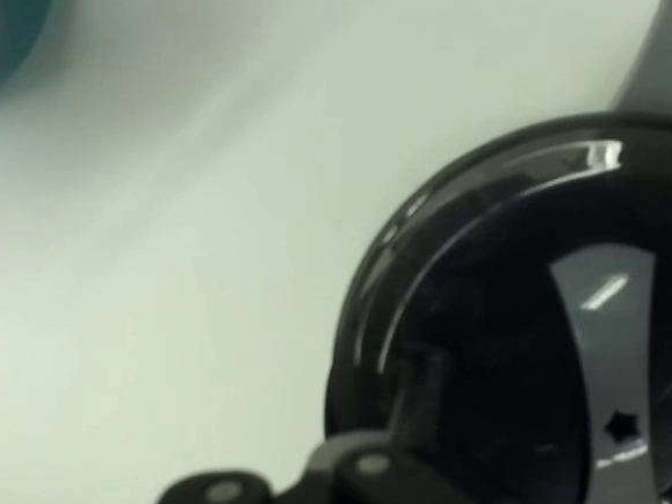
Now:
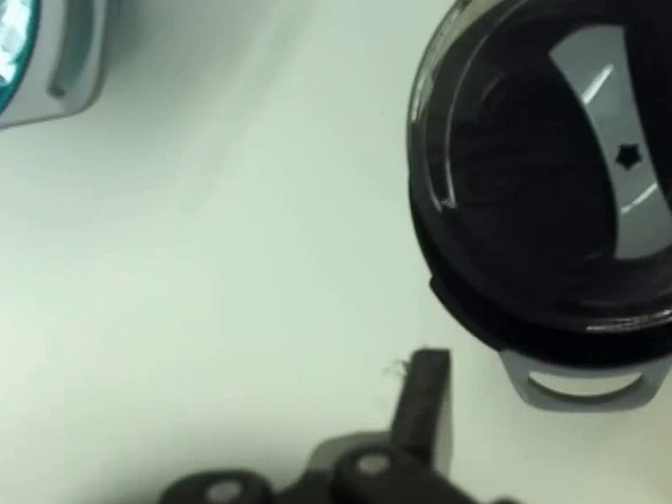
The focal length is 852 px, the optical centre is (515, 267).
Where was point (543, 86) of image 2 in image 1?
[534, 299]
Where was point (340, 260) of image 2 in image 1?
[250, 377]
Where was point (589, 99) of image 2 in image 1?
[587, 337]
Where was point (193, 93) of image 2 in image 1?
[114, 145]
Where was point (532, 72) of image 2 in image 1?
[523, 280]
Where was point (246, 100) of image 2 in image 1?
[178, 168]
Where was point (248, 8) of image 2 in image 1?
[206, 63]
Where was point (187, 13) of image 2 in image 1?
[129, 50]
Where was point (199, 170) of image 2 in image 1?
[101, 235]
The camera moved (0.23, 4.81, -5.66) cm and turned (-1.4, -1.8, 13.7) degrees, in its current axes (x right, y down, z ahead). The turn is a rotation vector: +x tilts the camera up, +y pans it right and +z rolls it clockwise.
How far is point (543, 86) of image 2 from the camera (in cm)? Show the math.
Same point in image 1: (534, 299)
Lens distortion: small
Without the rotation = (534, 299) rotated by (1.4, 1.8, -13.7) degrees = (565, 270)
Parallax in y = 270 - 86 = 184 px
Pixels from centre = 270 - 267 = 3 px
Depth = (focal length × move down - pixels from centre × move ahead) / parallax = (852 × 4.81 - 3 × (-5.66)) / 184 = (4098.12 - (-16.98)) / 184 = 4115.1 / 184 = 22.4 cm
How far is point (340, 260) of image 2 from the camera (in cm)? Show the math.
Same point in image 1: (250, 377)
Lens distortion: small
Without the rotation = (250, 377) rotated by (1.4, 1.8, -13.7) degrees = (310, 411)
Parallax in y = 411 - 260 = 151 px
Pixels from centre = 411 - 267 = 144 px
Depth = (focal length × move down - pixels from centre × move ahead) / parallax = (852 × 4.81 - 144 × (-5.66)) / 151 = (4098.12 - (-815.04)) / 151 = 4913.16 / 151 = 32.5 cm
